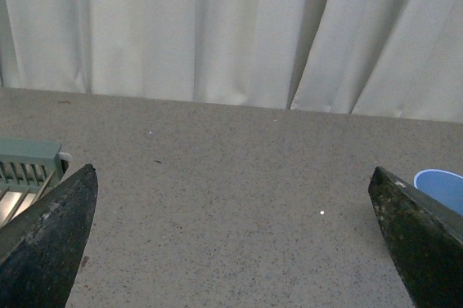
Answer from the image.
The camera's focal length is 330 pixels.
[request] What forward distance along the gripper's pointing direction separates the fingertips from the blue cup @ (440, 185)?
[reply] 21.8 centimeters
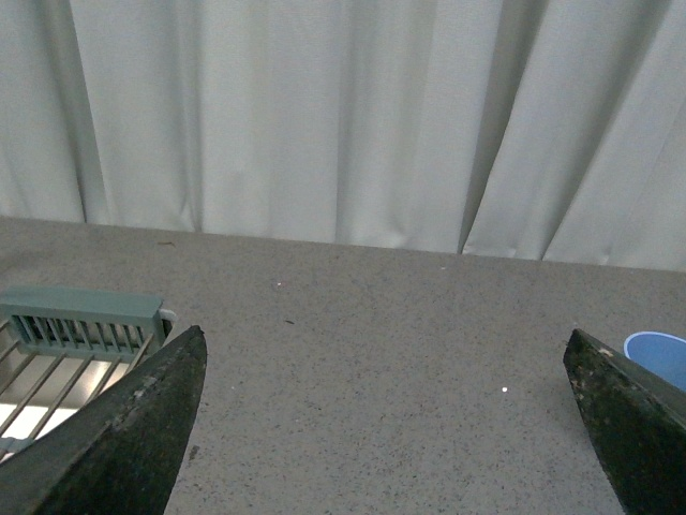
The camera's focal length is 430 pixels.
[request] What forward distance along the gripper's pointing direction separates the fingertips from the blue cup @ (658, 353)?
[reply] 21.6 centimeters
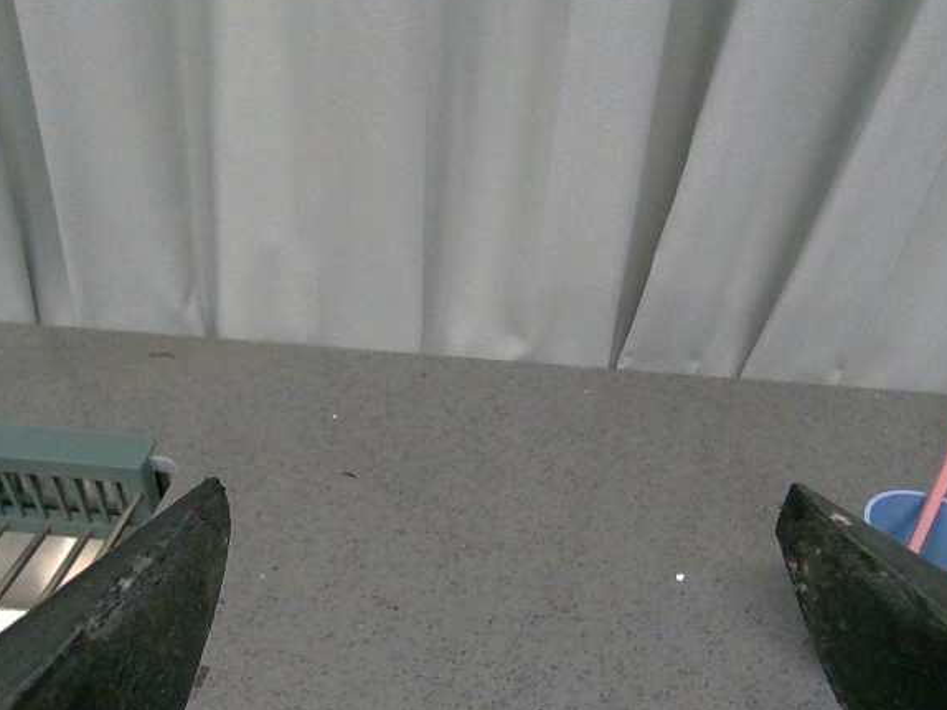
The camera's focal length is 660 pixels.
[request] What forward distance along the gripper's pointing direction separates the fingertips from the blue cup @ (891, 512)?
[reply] 21.9 centimeters
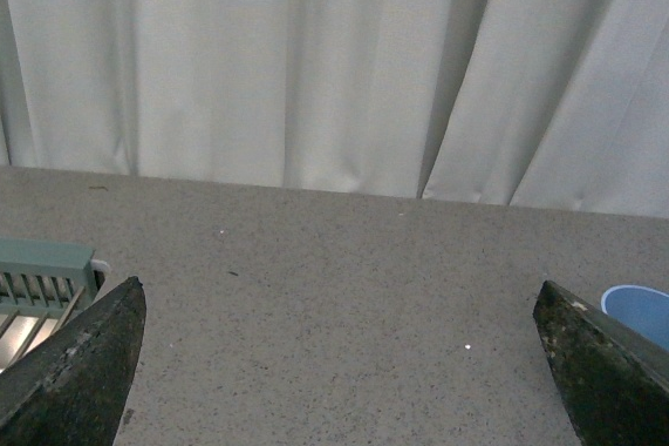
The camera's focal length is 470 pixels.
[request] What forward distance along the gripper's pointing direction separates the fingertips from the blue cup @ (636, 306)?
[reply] 21.7 centimeters
